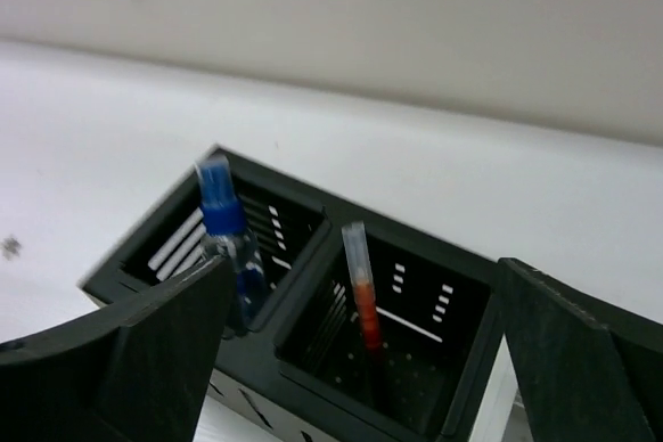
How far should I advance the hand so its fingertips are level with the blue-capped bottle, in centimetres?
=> 6.6
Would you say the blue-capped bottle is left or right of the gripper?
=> left
